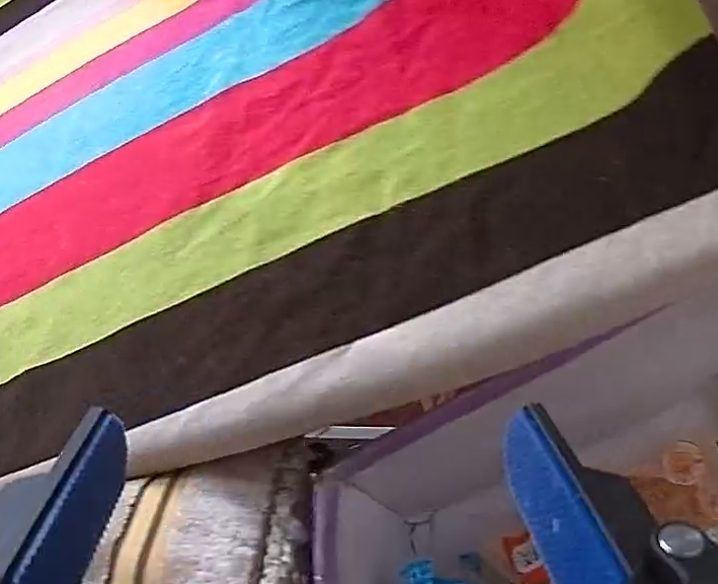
Which one's further back, the point at x=696, y=146 or the point at x=175, y=123?
A) the point at x=696, y=146
B) the point at x=175, y=123

B

The point at x=566, y=392 — depth?
A) 8.9 inches
B) 14.3 inches

A

how far away is the point at x=625, y=310 from the camera in this shot
A) 7.1 inches
B) 4.5 inches
C) 1.8 inches
D) 2.9 inches

A

What's the range from the camera to the point at x=510, y=335?
A) 4.6 inches
B) 7.3 inches

B

I'd like to know the distance between the point at x=615, y=91 and the point at x=566, y=392.
A) 2.8 inches
B) 4.4 inches

B

How far is the point at x=496, y=308 from me, looking through this camera?
A) 7.4 inches
B) 13.7 inches
C) 4.0 inches
D) 2.2 inches

A

